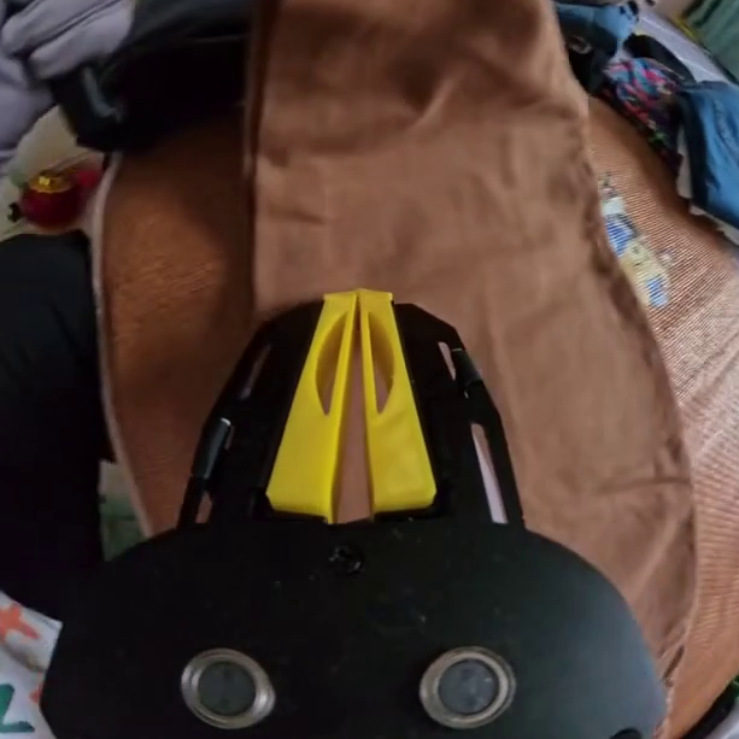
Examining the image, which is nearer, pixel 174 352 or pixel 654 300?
pixel 174 352

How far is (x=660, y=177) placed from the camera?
1.268ft

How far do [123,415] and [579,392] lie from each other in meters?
0.419

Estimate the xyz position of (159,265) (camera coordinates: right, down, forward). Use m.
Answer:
(-0.208, -0.093, 0.285)

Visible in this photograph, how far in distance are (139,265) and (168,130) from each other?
17.3 centimetres

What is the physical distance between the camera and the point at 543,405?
276mm

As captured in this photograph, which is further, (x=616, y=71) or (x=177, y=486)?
(x=616, y=71)

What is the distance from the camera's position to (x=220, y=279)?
0.944ft

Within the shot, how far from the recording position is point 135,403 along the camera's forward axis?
0.270m

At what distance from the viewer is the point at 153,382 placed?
0.898ft

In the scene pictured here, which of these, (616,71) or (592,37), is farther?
(616,71)

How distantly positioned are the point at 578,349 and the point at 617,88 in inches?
22.30

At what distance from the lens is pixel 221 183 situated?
11.77 inches

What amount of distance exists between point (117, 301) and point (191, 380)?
0.117 meters

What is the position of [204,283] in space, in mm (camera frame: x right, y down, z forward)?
(-155, -75, 287)

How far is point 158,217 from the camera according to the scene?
29.0 cm

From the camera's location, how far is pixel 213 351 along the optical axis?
0.280 metres

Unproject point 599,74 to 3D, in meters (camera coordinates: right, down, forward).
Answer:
(0.399, -0.470, 0.340)

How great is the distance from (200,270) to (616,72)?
2.685 ft

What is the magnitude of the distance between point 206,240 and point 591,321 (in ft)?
1.270

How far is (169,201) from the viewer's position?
11.53 inches
